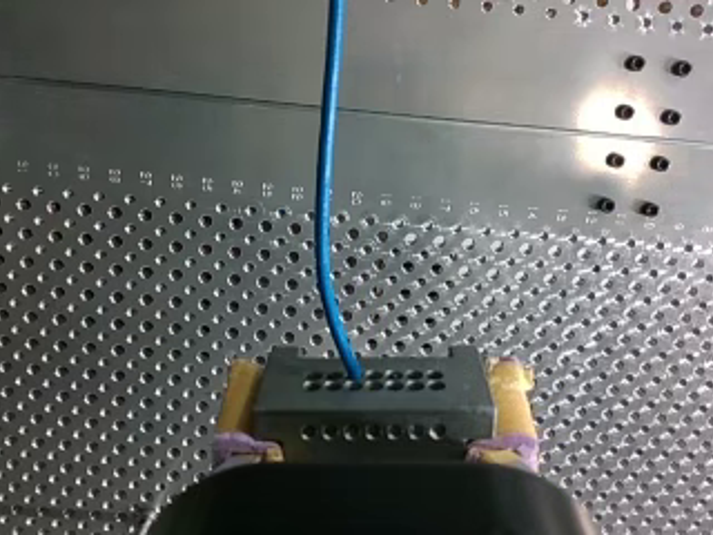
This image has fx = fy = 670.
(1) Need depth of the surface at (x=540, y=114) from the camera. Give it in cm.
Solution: 44.0
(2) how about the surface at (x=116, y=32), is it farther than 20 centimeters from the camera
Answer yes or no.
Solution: Yes
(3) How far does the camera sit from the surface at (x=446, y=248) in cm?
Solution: 46.6
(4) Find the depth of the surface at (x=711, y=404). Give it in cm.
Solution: 49.9
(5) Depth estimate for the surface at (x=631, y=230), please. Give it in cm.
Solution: 46.2
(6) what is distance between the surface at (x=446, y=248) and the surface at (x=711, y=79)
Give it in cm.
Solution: 20.0
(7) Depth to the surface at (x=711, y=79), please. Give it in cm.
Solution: 43.3
